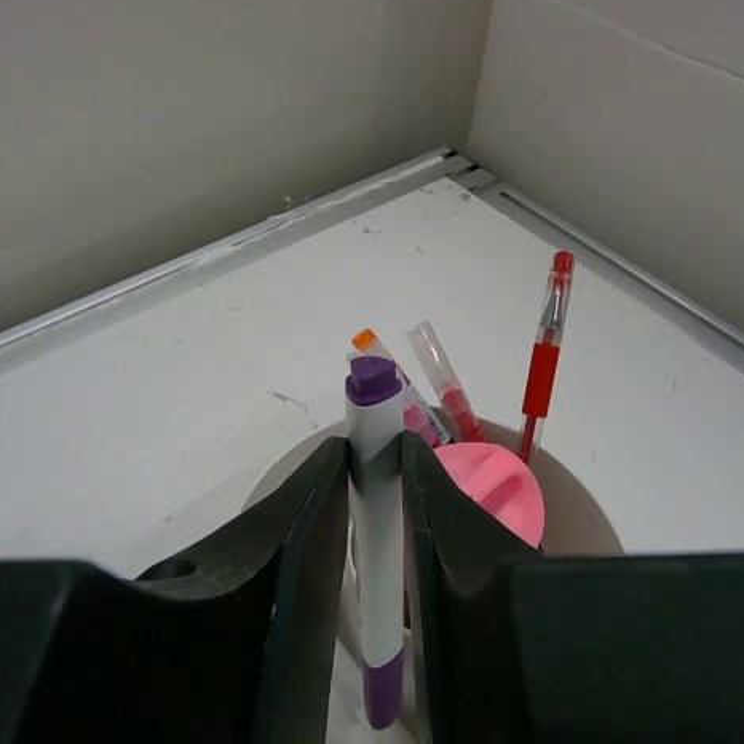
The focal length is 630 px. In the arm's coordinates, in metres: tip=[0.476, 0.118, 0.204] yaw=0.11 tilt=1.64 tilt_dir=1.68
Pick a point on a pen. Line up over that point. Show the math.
Pen: pixel (551, 312)
Where the gripper would land: (375, 447)
Offset right in the image ≈ 0.070 m
Offset up in the image ≈ 0.101 m
Image right, in the arm's axes = (cos(yaw), sin(yaw)) = (cos(0.11), sin(0.11)) = (0.994, 0.110)
Image up, in the arm's axes = (-sin(yaw), cos(yaw)) = (-0.110, 0.994)
Move = offset right × image right + offset up × image up = 0.070 × (0.994, 0.110) + 0.101 × (-0.110, 0.994) = (0.058, 0.108) m
Target = tip + move = (0.476, 0.118) + (0.058, 0.108) = (0.534, 0.226) m
Length of the move = √(0.058² + 0.108²) = 0.123 m
Already lined up (within 0.02 m)? 0.123 ≥ 0.02, so no
